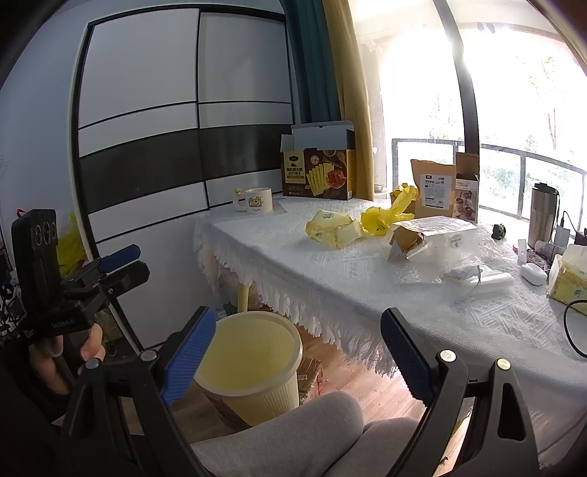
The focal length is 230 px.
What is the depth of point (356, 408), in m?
0.286
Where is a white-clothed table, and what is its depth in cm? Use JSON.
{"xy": [294, 264], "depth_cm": 41.4}
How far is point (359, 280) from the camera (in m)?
0.341
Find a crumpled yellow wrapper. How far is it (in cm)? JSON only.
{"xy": [334, 229], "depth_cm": 46.3}
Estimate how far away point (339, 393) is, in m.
0.322
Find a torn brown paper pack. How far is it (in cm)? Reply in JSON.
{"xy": [407, 239], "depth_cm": 34.4}
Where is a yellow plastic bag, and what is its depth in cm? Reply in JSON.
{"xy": [382, 217], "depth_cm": 48.2}
